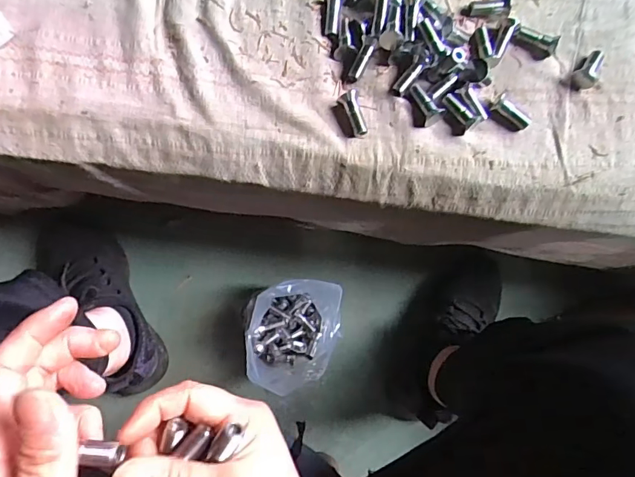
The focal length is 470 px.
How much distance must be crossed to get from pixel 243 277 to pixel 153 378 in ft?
0.560

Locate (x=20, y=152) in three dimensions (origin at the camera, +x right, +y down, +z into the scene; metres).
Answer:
(-0.234, -0.068, 0.369)

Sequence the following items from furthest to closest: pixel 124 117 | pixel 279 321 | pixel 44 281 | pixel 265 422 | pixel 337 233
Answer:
1. pixel 337 233
2. pixel 279 321
3. pixel 44 281
4. pixel 124 117
5. pixel 265 422

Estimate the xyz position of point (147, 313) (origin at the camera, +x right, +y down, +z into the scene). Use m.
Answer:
(-0.228, 0.101, 0.630)

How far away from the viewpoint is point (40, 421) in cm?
17.3

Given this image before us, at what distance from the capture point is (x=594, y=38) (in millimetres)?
432

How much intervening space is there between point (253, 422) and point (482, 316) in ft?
1.500

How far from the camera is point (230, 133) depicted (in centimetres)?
37.1

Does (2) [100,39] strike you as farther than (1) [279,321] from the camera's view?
No

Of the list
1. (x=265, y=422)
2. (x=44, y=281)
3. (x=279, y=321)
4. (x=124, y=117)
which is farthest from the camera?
(x=279, y=321)

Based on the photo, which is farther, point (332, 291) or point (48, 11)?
point (332, 291)

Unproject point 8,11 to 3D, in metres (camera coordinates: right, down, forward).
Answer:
(-0.247, -0.182, 0.374)

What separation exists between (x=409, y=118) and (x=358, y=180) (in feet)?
0.220

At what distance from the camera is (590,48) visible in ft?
1.407

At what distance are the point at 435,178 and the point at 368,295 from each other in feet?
0.983

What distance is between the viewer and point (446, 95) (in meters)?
0.396

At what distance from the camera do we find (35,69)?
0.369m

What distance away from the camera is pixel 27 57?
1.216ft

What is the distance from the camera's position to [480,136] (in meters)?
0.402

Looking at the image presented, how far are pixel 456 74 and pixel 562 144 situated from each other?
0.372ft

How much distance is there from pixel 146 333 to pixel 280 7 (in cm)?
40.1

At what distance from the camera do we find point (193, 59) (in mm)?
383

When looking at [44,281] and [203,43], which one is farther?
[44,281]
